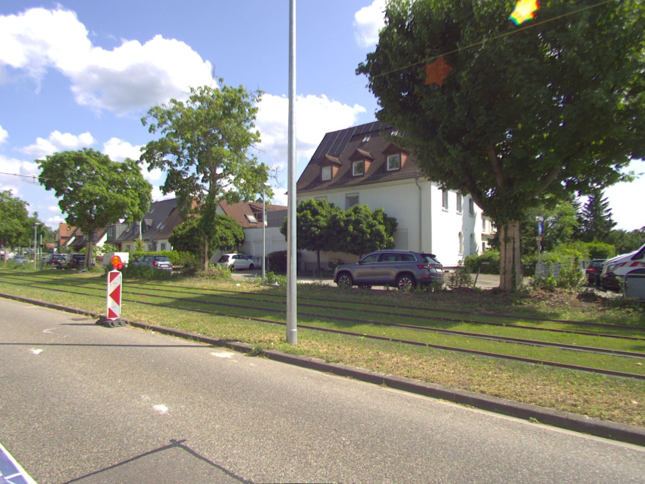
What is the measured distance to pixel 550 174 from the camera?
11.8 m

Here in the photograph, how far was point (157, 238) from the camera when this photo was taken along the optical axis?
55.0 m

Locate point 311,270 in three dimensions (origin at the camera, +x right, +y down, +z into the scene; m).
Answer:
(-0.97, 2.26, 32.65)

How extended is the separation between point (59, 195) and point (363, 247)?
25120 millimetres

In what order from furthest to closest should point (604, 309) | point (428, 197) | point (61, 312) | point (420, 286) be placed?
point (428, 197) → point (420, 286) → point (61, 312) → point (604, 309)

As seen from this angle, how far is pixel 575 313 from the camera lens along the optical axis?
11091 millimetres

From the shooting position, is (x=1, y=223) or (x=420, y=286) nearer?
(x=420, y=286)

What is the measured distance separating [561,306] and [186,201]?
20252mm

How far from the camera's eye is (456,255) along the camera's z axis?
3019cm

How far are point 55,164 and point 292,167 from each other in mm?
32293

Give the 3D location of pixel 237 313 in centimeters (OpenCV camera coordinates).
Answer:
(-271, 222, 1267)

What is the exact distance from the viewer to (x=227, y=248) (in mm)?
37815

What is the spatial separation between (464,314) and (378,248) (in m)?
13.9

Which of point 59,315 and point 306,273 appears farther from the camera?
point 306,273

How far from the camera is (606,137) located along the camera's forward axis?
10.4 metres

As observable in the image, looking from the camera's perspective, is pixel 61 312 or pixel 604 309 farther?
pixel 61 312

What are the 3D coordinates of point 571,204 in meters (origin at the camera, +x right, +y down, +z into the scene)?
(8.17, -1.21, 13.75)

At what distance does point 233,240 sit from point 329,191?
1242 cm

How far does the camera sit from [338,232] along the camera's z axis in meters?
25.9

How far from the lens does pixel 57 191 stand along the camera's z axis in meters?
31.1

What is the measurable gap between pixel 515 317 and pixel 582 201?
16.0 ft

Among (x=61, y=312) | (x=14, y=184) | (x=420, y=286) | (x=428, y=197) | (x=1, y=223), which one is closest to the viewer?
(x=61, y=312)

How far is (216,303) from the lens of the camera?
15.8m
